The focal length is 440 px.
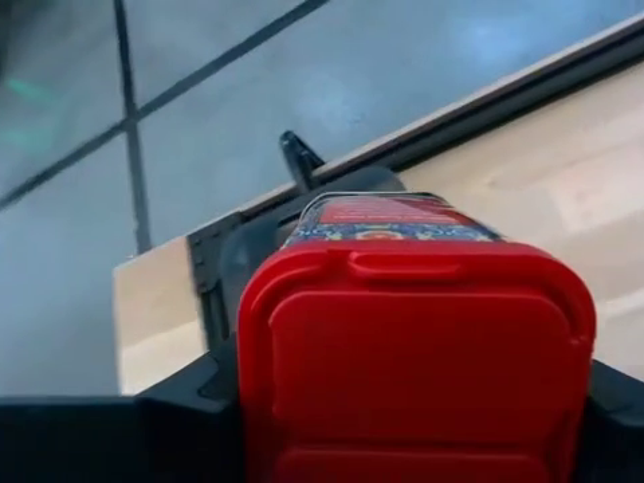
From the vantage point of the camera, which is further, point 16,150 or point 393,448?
point 16,150

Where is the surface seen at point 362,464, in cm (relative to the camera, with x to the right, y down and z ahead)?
(0.6, 3.2, 6.2)

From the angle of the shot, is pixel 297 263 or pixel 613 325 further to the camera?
pixel 613 325

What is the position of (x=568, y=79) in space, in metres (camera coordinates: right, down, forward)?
(0.179, -0.118, 0.311)

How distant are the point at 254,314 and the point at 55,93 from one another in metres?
2.880

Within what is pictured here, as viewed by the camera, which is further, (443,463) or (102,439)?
(443,463)

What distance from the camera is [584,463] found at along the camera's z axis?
0.195 feet

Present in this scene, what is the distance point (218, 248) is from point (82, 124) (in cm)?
219.7

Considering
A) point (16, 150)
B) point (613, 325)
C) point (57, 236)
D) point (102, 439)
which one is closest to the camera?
point (102, 439)

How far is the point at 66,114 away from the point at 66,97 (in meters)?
0.120

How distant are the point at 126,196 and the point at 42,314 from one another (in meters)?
0.649

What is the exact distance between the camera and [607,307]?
27.4 cm

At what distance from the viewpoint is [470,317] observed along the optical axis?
0.056 m

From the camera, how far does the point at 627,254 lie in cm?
27.8

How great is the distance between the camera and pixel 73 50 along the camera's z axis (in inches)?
96.18

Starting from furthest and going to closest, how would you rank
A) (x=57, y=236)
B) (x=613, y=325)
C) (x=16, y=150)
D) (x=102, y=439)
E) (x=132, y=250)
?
1. (x=16, y=150)
2. (x=57, y=236)
3. (x=132, y=250)
4. (x=613, y=325)
5. (x=102, y=439)

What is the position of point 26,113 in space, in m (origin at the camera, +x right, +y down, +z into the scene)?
(-1.686, -0.730, 2.492)

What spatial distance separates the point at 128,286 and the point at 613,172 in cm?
45.3

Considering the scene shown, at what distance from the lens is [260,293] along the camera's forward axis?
6.0 centimetres

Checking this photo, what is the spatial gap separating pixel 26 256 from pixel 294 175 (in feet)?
7.266

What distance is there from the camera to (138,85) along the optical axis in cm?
206.6

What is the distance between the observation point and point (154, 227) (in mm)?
1739

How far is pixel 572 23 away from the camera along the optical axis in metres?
1.241
